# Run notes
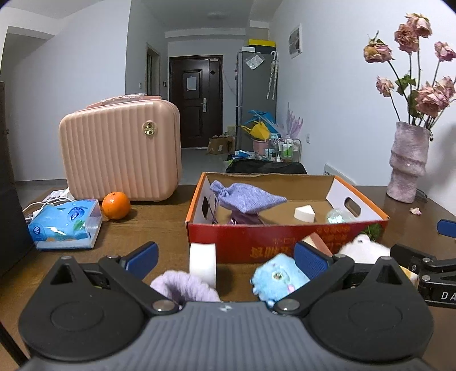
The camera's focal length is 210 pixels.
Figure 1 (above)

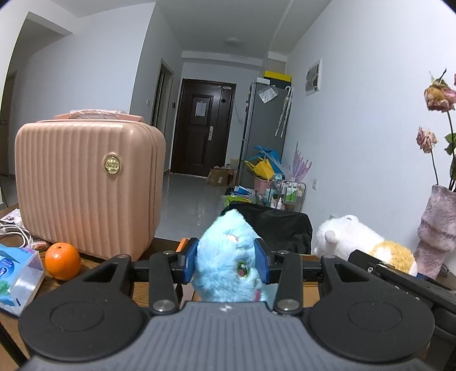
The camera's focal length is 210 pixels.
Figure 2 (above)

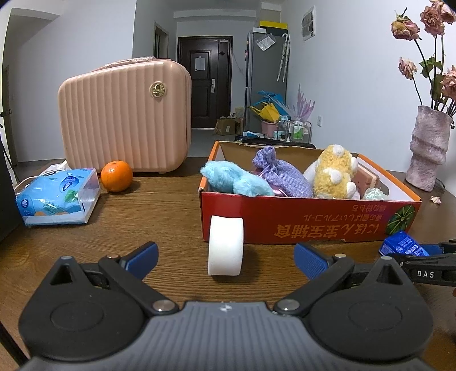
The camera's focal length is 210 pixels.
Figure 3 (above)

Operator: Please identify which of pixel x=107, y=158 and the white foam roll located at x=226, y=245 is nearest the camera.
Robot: the white foam roll located at x=226, y=245
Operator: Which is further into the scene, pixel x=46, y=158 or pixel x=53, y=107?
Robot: pixel x=46, y=158
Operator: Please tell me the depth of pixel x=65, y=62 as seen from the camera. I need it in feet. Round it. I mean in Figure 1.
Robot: 6 ft
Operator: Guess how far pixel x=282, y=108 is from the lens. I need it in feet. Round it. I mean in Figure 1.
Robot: 8 ft
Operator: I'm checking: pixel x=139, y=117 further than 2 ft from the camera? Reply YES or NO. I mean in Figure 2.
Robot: NO
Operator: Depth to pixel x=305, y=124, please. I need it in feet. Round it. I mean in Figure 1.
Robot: 6 ft
